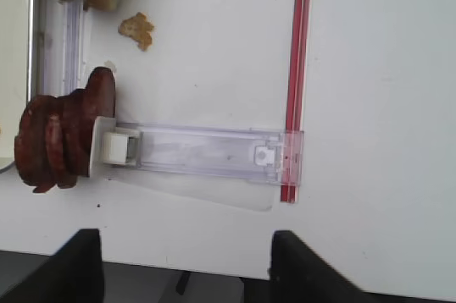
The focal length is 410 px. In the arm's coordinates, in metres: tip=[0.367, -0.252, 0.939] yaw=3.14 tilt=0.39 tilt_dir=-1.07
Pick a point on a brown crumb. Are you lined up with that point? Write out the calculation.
Brown crumb: at (135, 27)
Going straight down, the gripper lands at: (233, 183)
Offset right in the picture ≈ -0.071 m
Offset up in the picture ≈ 0.113 m
Picture right, in the arm's axes = (cos(yaw), sin(yaw)) = (cos(3.14), sin(3.14)) = (-1.000, 0.002)
Picture up, in the arm's axes = (-sin(yaw), cos(yaw)) = (-0.002, -1.000)
Move = offset right × picture right + offset up × picture up = -0.071 × (-1.000, 0.002) + 0.113 × (-0.002, -1.000) = (0.071, -0.113) m
Target = tip + move = (0.367, -0.252) + (0.071, -0.113) = (0.438, -0.365) m
Length of the move = √(0.071² + (-0.113)²) = 0.133 m
Lined up (within 0.02 m)? 0.133 ≥ 0.02, so no
